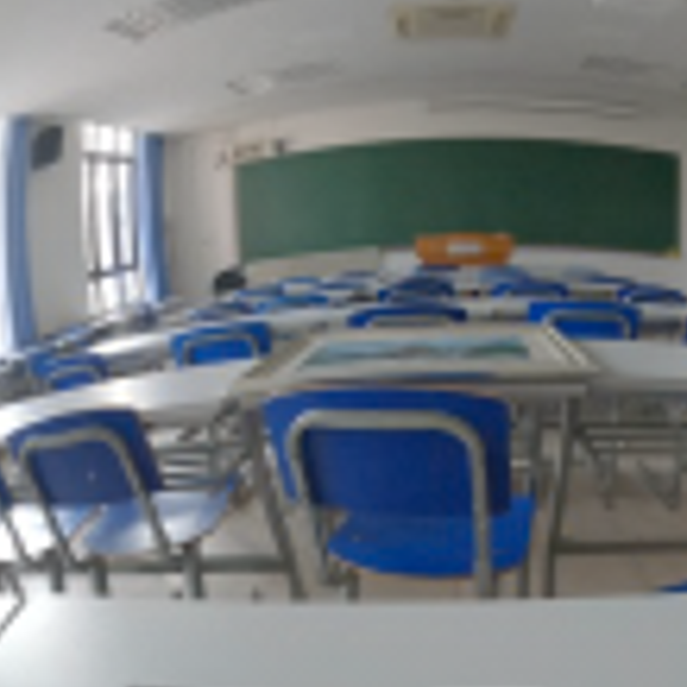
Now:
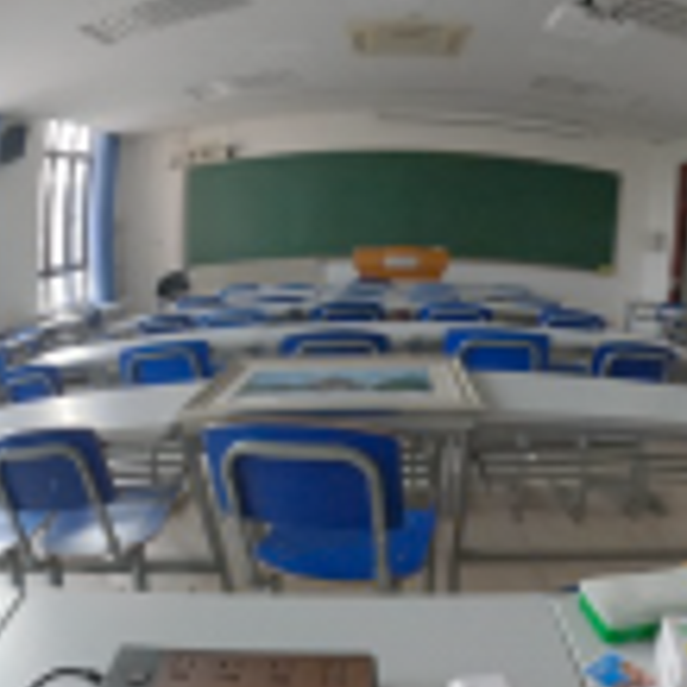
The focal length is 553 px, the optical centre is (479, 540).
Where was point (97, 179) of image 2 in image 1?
[142, 180]
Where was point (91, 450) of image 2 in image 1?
[132, 434]
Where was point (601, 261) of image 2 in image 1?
[666, 243]
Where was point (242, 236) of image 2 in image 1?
[298, 230]
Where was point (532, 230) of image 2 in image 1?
[595, 213]
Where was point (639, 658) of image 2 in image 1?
out of view
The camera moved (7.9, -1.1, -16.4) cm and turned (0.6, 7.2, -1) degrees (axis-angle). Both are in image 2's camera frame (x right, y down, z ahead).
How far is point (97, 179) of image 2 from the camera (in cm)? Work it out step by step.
Match in image 1: (142, 180)
Lens distortion: too large to triangulate
Depth ≈ 423.0 cm
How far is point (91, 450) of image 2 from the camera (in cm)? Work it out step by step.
Match in image 1: (132, 434)
Lens distortion: too large to triangulate
Depth ≈ 91.2 cm
